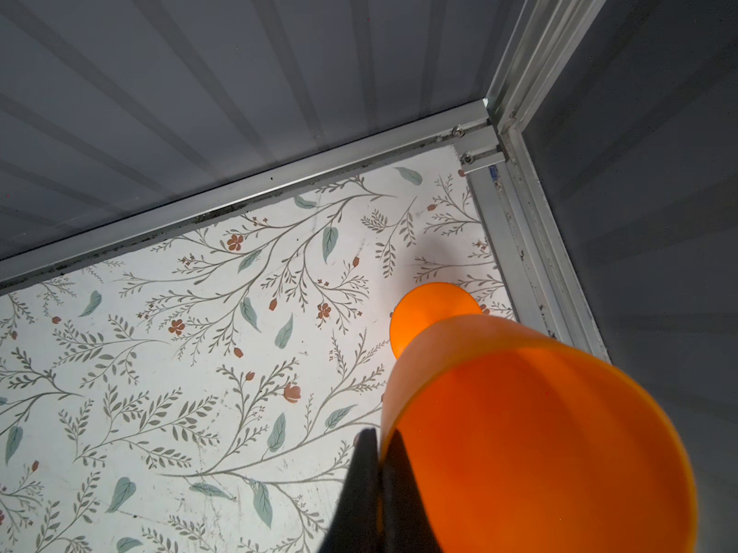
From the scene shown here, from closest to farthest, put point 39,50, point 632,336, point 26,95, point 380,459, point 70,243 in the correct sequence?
point 380,459 → point 39,50 → point 26,95 → point 632,336 → point 70,243

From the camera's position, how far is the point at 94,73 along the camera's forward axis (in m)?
0.194

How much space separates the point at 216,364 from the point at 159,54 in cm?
23.0

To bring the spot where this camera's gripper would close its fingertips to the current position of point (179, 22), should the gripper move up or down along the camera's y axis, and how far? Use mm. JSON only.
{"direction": "up", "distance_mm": 185}

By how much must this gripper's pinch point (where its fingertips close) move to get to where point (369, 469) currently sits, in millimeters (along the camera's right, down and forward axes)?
(-3, -5, -20)

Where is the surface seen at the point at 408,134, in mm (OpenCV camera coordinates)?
(42, -141, 323)

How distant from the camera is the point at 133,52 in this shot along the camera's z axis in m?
0.188

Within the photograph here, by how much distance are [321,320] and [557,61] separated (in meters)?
0.291

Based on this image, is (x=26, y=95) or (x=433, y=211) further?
(x=433, y=211)

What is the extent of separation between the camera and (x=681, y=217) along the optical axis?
7.40 inches

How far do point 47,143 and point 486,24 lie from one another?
34.1 centimetres

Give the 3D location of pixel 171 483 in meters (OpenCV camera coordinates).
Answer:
(-0.175, 0.173, 0.289)

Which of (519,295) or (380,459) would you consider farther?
(519,295)

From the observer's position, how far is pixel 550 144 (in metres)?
0.297

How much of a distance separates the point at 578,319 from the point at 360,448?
0.994ft

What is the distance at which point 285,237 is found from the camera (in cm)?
30.7

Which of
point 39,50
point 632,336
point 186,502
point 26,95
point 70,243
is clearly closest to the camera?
point 39,50

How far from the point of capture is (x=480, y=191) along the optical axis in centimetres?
30.9

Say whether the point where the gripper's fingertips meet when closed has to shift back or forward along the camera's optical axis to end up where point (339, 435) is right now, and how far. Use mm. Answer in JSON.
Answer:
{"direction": "forward", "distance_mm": 183}

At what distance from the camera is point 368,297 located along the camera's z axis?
0.955 ft

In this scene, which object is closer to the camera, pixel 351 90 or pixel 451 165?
pixel 351 90

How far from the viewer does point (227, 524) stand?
0.916 ft

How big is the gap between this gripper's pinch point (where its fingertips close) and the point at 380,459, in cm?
1.7

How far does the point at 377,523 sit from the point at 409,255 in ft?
0.788

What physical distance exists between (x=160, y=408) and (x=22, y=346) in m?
0.156

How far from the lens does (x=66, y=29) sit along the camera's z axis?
16.8 cm

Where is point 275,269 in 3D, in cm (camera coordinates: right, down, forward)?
(-9.0, -0.7, 30.4)
